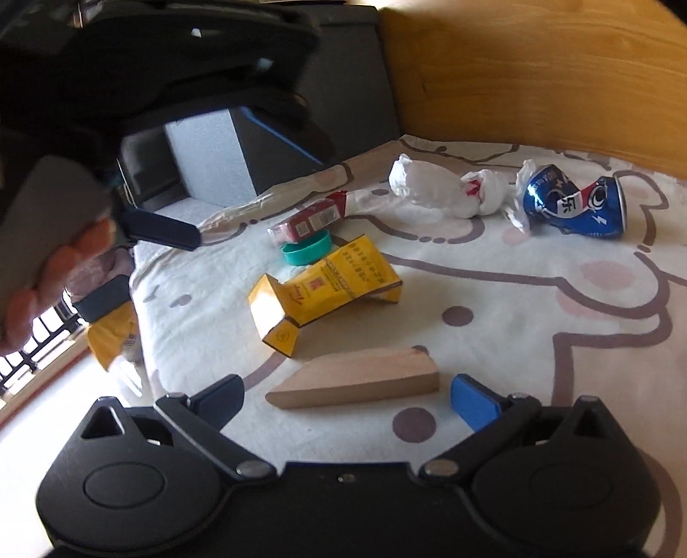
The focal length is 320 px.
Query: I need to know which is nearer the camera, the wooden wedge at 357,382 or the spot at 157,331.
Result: The wooden wedge at 357,382
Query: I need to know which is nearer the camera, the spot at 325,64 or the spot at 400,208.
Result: The spot at 400,208
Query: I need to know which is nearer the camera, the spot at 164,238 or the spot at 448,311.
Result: The spot at 164,238
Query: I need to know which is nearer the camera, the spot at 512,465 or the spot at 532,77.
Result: The spot at 512,465
